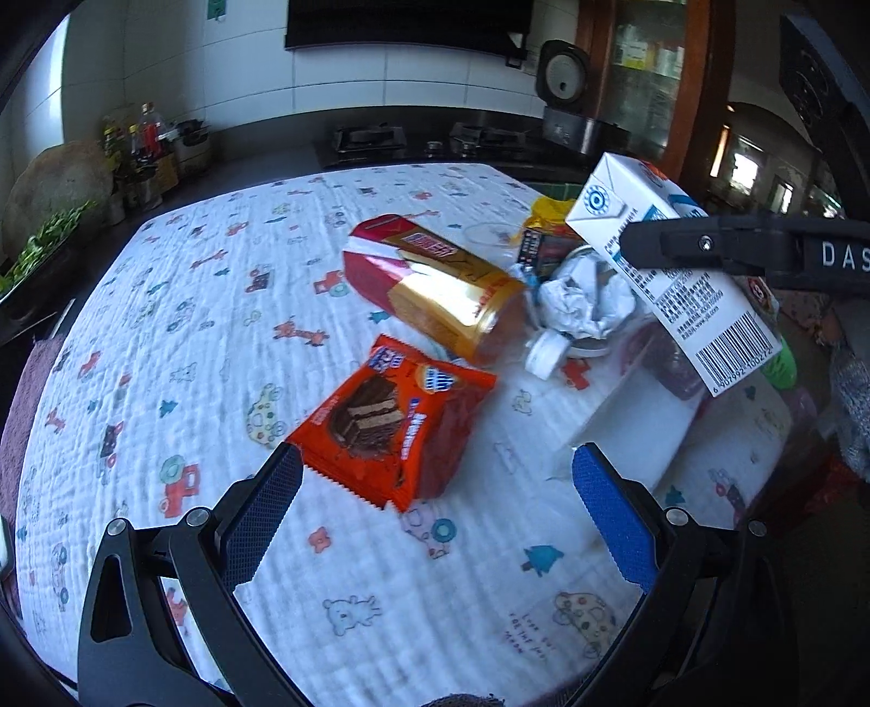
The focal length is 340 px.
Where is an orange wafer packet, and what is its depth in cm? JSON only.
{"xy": [391, 435], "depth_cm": 17.2}
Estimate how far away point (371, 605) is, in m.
0.122
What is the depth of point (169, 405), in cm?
18.7
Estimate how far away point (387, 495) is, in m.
0.152
